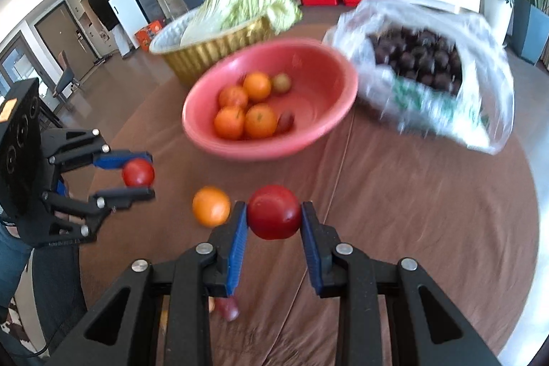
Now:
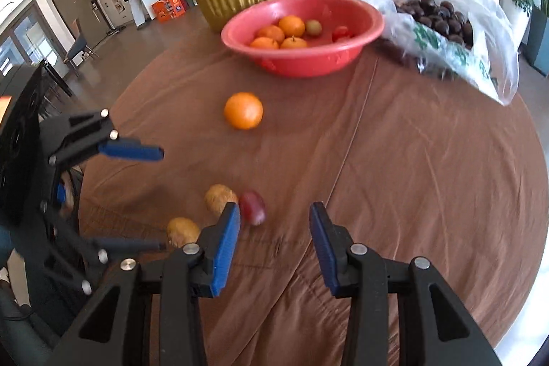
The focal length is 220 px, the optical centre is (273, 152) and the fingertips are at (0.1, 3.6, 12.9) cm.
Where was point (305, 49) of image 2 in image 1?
[267, 144]
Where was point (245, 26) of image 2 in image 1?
[207, 95]
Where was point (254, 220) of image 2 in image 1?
[229, 316]
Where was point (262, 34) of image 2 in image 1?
[225, 103]
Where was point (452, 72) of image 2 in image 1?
[436, 133]
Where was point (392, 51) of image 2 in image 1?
[368, 109]
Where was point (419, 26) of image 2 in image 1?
[400, 82]
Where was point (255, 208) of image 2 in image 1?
[230, 306]
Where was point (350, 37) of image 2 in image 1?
[322, 101]
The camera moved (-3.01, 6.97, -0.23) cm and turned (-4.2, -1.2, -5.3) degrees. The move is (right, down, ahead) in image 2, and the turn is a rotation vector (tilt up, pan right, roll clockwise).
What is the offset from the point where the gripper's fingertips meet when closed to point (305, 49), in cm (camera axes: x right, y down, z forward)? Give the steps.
In image 1: (267, 144)
Lens distortion: too large to triangulate
Depth by eye ≈ 17.2 cm
Right of the camera ≈ 2.7 cm
Down from the camera ≈ -8.8 cm
From the fingertips = (right, down, depth) - fingertips = (2.7, -8.8, 17.2) - (0.1, 3.6, 12.9) = (2.6, -12.4, 4.3) cm
Between the fingers? no
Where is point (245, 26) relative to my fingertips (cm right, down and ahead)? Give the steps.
In image 1: (207, 95)
Lens distortion: too large to triangulate
Depth by eye ≈ 26.1 cm
Right of the camera ≈ -3.8 cm
Down from the camera ≈ -17.1 cm
From the fingertips = (right, down, depth) - fingertips = (-3.8, -17.1, 26.1) - (0.1, 3.6, 12.9) = (-3.9, -20.7, 13.2) cm
Between the fingers? no
